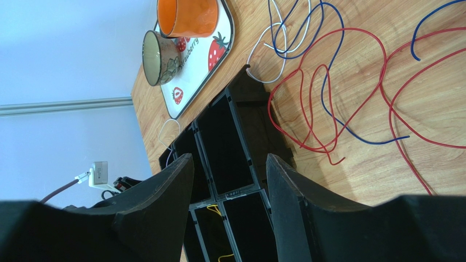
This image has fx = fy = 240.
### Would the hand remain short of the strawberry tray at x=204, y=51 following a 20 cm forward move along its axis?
yes

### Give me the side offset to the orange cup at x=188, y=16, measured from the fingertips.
left 7 cm

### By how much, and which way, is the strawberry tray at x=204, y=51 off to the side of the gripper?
left 5 cm

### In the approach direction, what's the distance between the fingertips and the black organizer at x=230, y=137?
18 cm

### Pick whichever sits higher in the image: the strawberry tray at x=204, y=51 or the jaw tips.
the strawberry tray at x=204, y=51

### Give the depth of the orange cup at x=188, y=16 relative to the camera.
40 cm

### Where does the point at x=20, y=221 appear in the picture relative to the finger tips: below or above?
below

